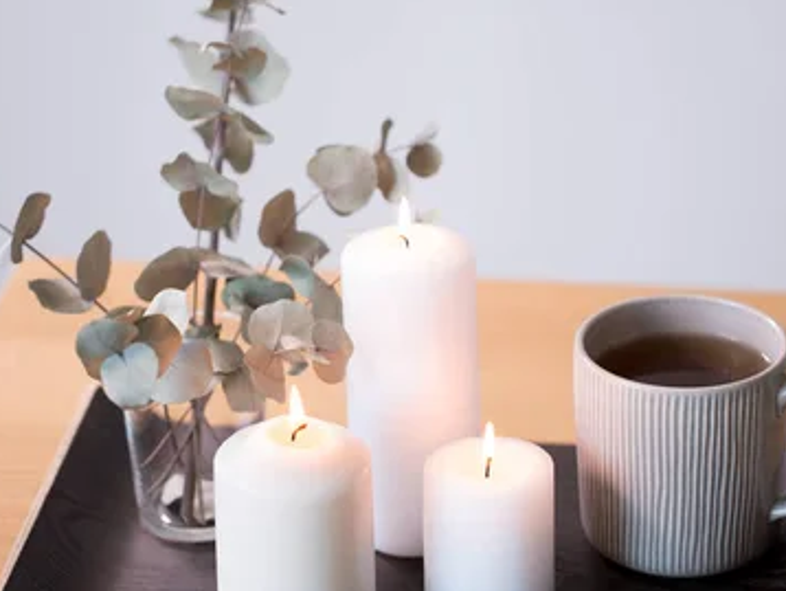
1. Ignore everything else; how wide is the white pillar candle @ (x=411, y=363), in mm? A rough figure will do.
~56 mm
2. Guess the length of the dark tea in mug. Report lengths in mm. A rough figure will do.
~77 mm
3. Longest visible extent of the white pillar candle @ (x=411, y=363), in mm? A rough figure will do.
~153 mm
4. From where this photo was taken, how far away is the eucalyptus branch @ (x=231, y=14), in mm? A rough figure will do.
~1147 mm
